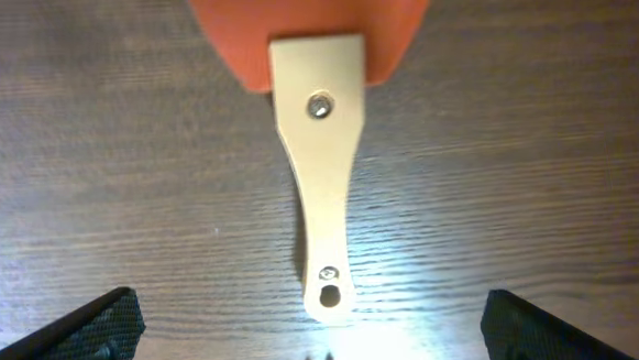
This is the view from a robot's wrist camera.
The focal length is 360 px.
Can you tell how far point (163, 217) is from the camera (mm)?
roughly 162 mm
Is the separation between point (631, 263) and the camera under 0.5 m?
yep
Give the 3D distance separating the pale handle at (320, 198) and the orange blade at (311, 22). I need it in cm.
roughly 6.8 cm
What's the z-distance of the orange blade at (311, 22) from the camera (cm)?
roughly 12.7 cm
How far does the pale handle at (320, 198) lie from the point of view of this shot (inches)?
roughly 5.9 in
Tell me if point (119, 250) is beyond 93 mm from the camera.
yep
